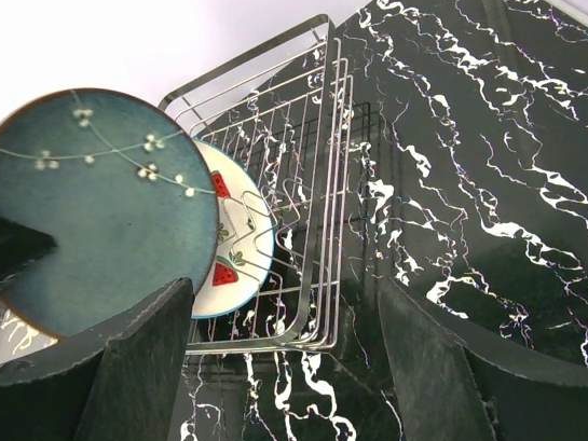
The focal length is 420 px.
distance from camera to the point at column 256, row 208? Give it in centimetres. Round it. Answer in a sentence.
The estimated depth of the point at column 256, row 208 from the camera is 52 centimetres.
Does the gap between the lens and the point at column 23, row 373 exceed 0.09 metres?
no
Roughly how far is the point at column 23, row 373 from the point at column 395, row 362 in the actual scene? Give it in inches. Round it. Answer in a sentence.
The straight-line distance between the point at column 23, row 373 and the point at column 395, row 362 is 4 inches.
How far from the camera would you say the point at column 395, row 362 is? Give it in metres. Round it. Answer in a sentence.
The estimated depth of the point at column 395, row 362 from the camera is 0.13 metres.
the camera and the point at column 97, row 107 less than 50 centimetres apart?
yes
